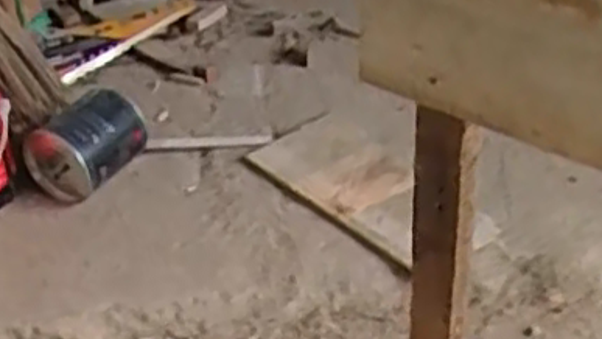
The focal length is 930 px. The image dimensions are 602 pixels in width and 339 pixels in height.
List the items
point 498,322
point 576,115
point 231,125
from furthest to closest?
point 231,125 → point 498,322 → point 576,115

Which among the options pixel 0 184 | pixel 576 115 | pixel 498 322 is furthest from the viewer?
pixel 0 184

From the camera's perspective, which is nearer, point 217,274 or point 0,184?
point 217,274

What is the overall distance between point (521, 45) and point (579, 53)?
2.8cm

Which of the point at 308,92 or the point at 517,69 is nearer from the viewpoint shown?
the point at 517,69

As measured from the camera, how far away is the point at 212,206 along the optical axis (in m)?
1.207

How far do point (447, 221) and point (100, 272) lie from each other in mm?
671

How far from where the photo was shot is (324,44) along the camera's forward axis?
1609mm

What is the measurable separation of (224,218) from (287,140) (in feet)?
0.601

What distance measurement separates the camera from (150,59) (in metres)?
1.565

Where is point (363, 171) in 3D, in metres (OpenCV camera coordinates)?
(0.082, 0.003, 1.224)

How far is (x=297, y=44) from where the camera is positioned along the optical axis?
63.42 inches

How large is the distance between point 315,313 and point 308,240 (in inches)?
3.66

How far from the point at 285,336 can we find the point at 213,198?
0.240 meters

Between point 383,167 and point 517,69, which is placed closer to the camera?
point 517,69

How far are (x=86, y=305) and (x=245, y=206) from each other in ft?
0.802

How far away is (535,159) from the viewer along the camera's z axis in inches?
48.69

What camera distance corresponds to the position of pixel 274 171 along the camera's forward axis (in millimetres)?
1255

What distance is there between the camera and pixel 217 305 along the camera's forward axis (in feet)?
3.526

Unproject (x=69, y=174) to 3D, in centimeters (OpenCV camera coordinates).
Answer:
(-30.2, 0.7, 121.2)

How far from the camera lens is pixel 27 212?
1213 mm

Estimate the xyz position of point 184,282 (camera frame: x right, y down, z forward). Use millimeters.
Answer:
(-137, 133, 1094)

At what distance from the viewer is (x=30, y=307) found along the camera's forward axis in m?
1.069
